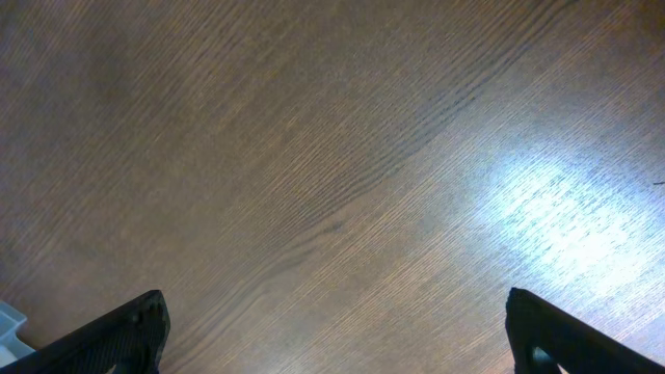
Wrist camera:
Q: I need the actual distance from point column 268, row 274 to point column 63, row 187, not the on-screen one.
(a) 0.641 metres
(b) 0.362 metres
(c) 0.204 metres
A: (c) 0.204 metres
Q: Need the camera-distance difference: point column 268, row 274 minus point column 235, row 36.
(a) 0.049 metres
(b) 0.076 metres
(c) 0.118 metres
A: (a) 0.049 metres
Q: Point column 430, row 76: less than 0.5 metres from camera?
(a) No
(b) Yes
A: (b) Yes
